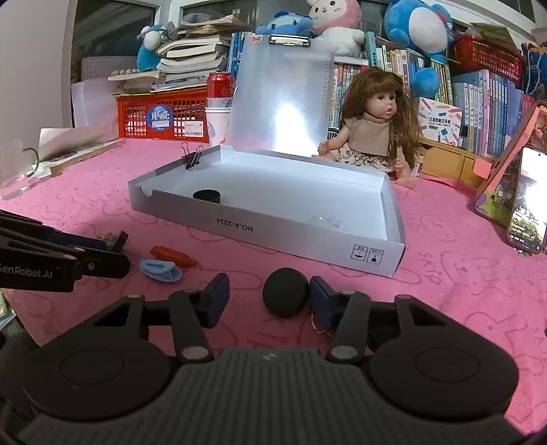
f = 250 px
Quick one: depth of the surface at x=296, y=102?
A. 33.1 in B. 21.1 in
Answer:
B
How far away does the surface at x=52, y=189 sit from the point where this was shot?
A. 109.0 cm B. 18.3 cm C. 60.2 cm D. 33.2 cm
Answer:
D
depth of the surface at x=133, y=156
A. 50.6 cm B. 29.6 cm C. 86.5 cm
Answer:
A
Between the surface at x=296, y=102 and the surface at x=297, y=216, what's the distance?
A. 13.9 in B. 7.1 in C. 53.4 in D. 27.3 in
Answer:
A
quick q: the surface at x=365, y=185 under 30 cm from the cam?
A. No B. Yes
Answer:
A
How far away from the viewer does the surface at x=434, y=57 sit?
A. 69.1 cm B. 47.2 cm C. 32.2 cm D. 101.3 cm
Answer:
B
